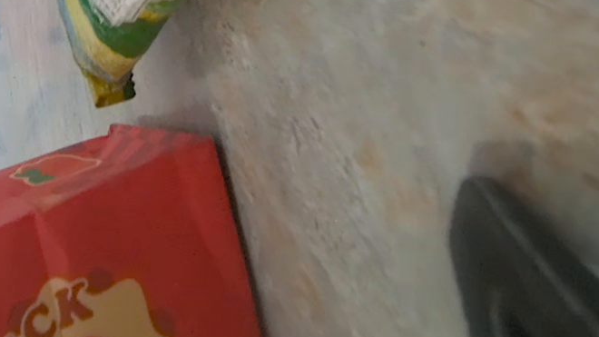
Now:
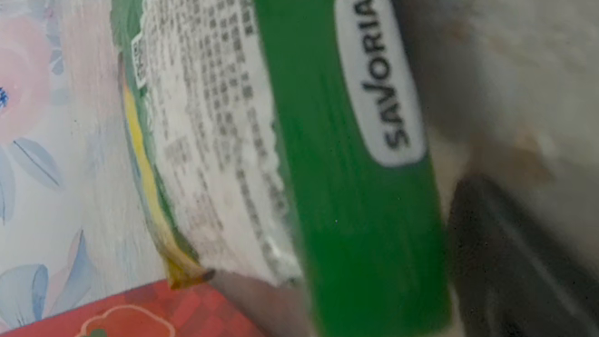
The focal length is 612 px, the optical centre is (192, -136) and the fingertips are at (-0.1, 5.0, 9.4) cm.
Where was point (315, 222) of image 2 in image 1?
out of view
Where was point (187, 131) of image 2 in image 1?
out of view
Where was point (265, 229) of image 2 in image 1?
out of view
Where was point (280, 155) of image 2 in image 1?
out of view
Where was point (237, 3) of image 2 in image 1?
out of view
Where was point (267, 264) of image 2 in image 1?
out of view
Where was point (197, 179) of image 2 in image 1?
out of view
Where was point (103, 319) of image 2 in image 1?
[36, 164]
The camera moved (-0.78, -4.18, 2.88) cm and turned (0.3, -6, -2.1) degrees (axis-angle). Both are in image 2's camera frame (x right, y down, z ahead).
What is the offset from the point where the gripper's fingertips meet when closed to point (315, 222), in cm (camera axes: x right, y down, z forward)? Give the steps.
Match in image 1: out of view, so can't triangulate
Estimated depth ≈ 8.7 cm
Right of the camera ≈ 1.8 cm
Down from the camera ≈ 4.8 cm
Offset = (right, down, depth) − fingertips = (1.8, 4.8, 8.7) − (-0.1, 5.0, 9.4) = (1.9, -0.2, -0.7) cm
Between the fingers? yes
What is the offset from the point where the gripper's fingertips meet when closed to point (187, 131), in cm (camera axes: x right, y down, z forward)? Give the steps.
Match in image 1: out of view, so can't triangulate
Estimated depth ≈ 11.8 cm
Right of the camera ≈ -0.1 cm
Down from the camera ≈ 4.8 cm
Offset = (right, down, depth) − fingertips = (-0.1, 4.8, 11.8) − (-0.1, 5.0, 9.4) = (0.0, -0.2, 2.4) cm
Between the fingers? no
